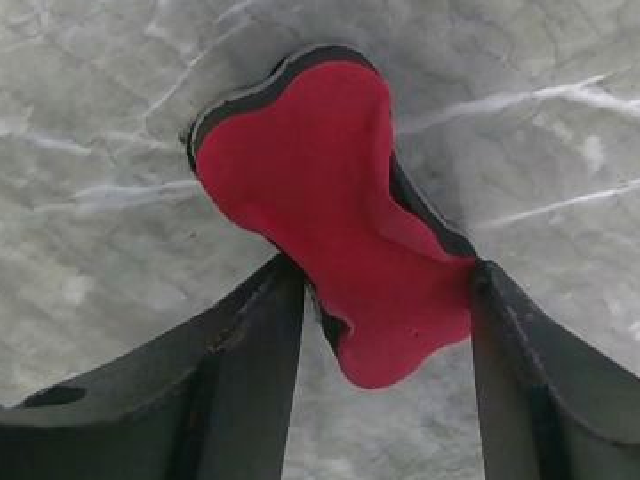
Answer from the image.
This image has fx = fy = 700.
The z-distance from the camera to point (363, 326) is 5.7in.
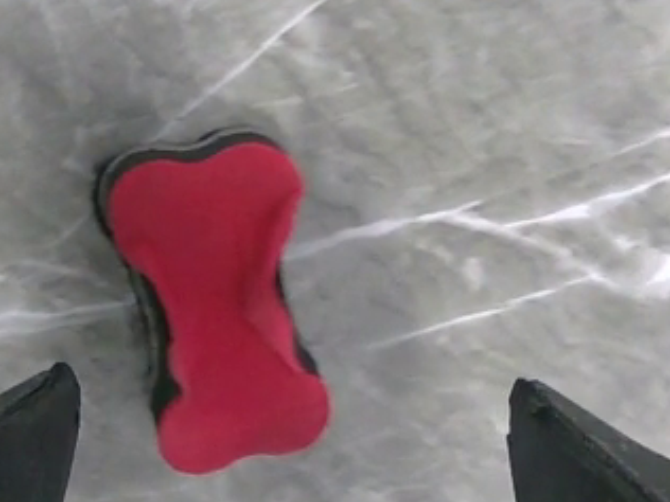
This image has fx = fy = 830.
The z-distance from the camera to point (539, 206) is 7.8in.
